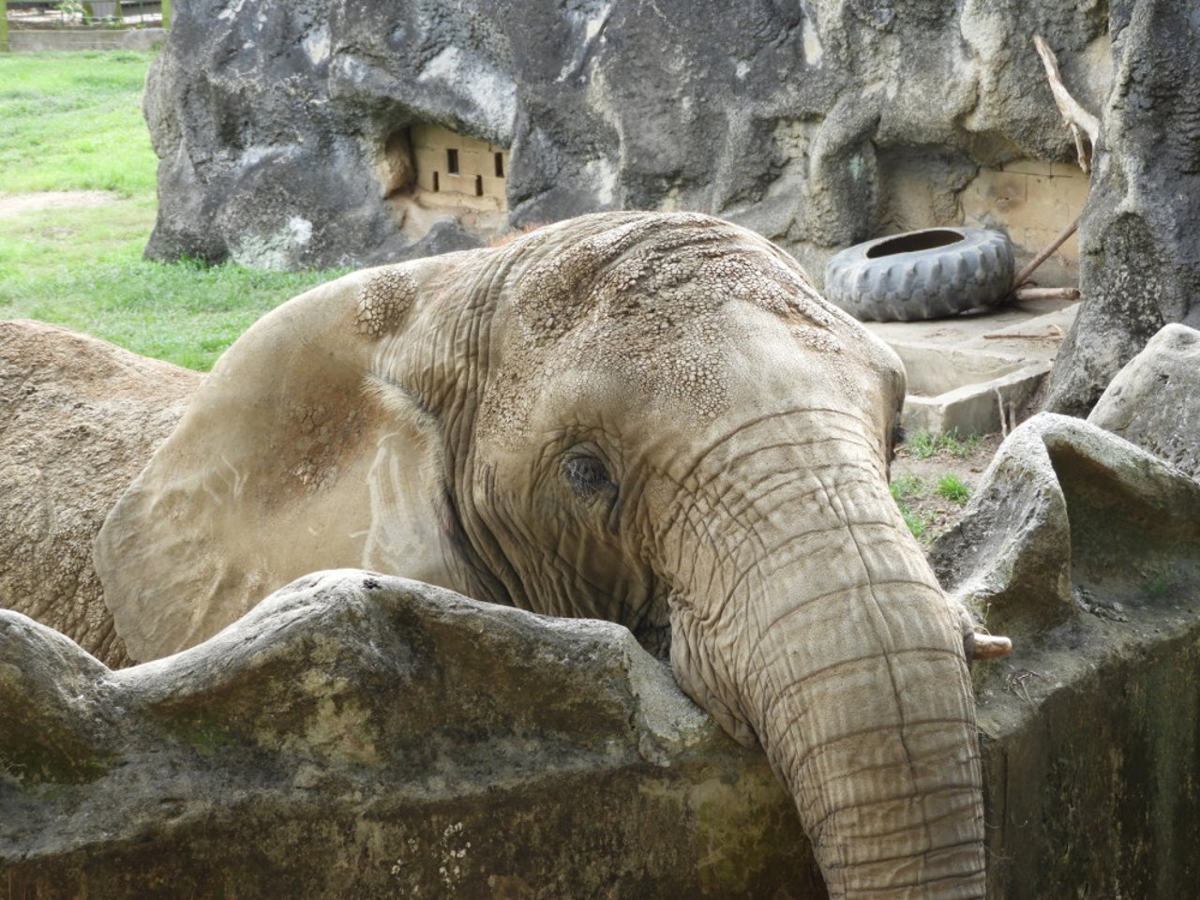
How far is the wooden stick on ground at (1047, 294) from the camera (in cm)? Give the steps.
Edge pixels: (1014, 293), (1080, 293)
Physical size ≈ 35.0 cm
Size in pixels = 1080 − 1014 = 66 px
Focal length ≈ 1650 px
Depth = focal length × physical size ÷ size in pixels = 1650 × 35.0 ÷ 66 = 875.0 cm
